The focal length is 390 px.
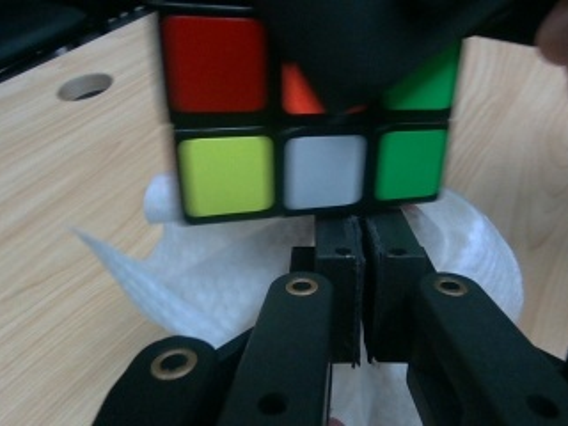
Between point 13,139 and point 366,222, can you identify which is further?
point 13,139

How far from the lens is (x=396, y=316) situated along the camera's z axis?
89 millimetres

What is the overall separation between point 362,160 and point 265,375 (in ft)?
0.126

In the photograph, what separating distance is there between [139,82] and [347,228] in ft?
1.066

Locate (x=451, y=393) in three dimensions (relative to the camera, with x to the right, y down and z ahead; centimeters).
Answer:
(3.4, 3.7, 7.5)

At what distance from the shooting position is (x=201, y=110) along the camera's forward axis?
0.055m

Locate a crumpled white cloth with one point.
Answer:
(208,274)

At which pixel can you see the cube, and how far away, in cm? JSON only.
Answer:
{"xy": [311, 134], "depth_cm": 6.0}

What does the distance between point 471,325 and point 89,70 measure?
16.69 inches

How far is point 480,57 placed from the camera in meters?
0.331

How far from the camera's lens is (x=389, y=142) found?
63mm

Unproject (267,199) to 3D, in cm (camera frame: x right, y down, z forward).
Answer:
(-0.3, -0.2, 6.3)

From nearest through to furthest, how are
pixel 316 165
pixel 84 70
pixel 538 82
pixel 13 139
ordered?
pixel 316 165, pixel 538 82, pixel 13 139, pixel 84 70

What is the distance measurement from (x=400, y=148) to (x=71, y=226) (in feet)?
0.772

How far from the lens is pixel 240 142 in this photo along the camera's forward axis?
0.190 feet

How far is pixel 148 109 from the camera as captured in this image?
1.080ft

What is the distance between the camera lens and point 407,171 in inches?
2.60

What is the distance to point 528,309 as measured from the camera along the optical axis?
0.171 m

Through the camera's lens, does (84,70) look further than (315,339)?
Yes
